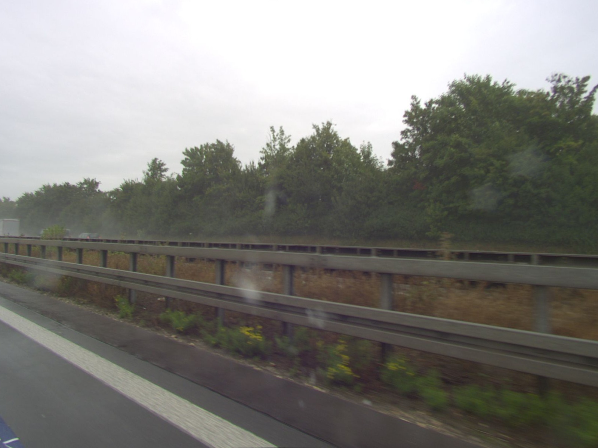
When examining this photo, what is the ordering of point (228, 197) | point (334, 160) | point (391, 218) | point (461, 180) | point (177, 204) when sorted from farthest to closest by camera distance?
point (177, 204) → point (228, 197) → point (334, 160) → point (391, 218) → point (461, 180)

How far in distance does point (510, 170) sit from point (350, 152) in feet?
45.7

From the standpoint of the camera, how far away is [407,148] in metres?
32.8

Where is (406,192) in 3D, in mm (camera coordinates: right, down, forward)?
(9104, -2630, 32240)

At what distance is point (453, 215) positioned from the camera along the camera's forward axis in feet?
91.3

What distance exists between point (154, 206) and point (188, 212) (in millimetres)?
7911

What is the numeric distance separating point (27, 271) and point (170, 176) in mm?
51343

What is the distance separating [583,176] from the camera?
922 inches

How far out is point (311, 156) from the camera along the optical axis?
37893mm

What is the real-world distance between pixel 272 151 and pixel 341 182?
879 cm

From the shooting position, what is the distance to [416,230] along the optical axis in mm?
28952

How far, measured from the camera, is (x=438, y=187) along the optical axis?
31.0 meters

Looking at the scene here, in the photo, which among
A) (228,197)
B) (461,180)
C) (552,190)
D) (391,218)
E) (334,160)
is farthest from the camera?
(228,197)

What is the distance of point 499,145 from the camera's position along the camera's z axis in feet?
84.4

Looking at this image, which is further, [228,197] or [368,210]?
[228,197]

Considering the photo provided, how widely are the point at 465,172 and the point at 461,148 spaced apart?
7.14ft

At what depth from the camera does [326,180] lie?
34.1 meters

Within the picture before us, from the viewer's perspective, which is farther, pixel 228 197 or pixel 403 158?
pixel 228 197

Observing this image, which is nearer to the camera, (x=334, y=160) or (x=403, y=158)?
(x=403, y=158)

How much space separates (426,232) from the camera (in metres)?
28.4

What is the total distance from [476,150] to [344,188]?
422 inches

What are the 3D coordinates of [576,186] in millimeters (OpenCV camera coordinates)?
(16700, -2212, 23599)

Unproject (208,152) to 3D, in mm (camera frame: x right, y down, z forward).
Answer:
(-11725, -8925, 47384)
